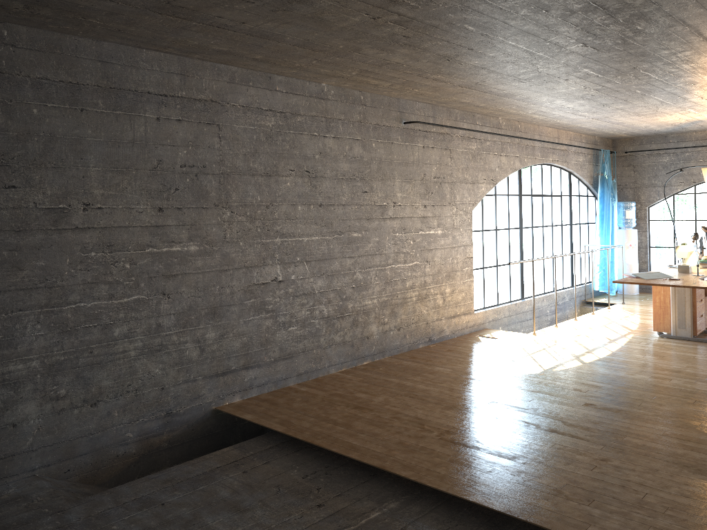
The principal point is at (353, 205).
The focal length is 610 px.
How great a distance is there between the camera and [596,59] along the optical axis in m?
4.58

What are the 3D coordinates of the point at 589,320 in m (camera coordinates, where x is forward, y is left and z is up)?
(7.51, -2.91, -1.42)

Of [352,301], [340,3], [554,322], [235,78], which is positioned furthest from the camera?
[554,322]

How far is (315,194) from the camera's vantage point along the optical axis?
17.0ft

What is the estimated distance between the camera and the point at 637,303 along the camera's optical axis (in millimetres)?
8709

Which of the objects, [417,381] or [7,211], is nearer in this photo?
[7,211]

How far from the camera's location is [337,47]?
4116mm

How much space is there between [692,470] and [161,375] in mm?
3227

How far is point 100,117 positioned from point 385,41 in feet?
6.18

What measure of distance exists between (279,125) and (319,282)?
137 centimetres

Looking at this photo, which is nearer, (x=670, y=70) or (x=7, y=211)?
(x=7, y=211)

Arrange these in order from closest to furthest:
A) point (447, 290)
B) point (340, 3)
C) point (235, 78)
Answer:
point (340, 3), point (235, 78), point (447, 290)

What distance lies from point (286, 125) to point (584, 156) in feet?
19.5

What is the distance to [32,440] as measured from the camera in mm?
3515

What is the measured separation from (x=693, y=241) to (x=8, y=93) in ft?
24.0

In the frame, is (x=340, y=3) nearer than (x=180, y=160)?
Yes

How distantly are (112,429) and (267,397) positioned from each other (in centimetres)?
117

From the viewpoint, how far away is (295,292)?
16.4ft

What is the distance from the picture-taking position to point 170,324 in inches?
164

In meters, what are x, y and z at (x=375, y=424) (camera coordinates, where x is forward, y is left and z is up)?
(4.00, -0.14, -1.44)

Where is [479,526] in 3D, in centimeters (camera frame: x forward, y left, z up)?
(285, -59, -150)

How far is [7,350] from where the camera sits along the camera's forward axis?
135 inches

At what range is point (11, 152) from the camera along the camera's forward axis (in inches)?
136
